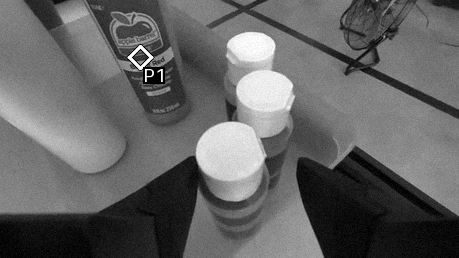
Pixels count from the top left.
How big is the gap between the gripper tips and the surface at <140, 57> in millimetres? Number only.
111
